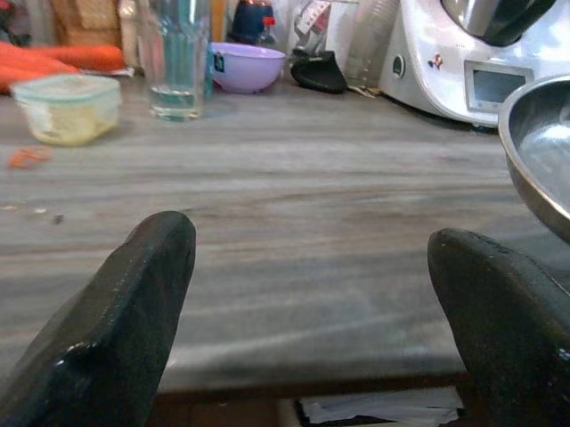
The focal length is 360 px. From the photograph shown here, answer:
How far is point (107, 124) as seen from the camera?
33.7cm

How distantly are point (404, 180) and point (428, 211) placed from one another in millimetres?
57

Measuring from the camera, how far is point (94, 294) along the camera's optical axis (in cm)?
6.3

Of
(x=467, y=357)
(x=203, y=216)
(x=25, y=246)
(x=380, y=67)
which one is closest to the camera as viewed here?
(x=467, y=357)

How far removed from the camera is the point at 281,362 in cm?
15.1

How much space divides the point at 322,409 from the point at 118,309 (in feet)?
2.316

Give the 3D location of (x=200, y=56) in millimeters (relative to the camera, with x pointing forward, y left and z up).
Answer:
(404, 98, 175)

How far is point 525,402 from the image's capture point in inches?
2.54

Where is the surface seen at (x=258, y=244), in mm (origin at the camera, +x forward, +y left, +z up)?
(215, 18, -18)

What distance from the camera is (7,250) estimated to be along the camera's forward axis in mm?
187

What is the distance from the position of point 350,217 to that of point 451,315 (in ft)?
0.537

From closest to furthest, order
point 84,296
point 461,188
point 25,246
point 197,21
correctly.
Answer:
point 84,296, point 25,246, point 461,188, point 197,21

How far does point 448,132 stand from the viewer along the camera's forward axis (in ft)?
1.587

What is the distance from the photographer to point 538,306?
0.062m

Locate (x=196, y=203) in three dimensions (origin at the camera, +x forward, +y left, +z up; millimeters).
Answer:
(249, 63, 7)

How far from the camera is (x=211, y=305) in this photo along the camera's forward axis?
0.555ft

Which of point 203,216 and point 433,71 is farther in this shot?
point 433,71

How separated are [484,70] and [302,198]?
42.1 centimetres

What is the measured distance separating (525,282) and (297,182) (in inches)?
9.19

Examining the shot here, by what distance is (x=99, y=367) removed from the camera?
0.056 m

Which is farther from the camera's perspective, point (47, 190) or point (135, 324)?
point (47, 190)

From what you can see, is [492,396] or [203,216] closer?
[492,396]

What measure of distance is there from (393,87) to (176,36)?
1.271 ft
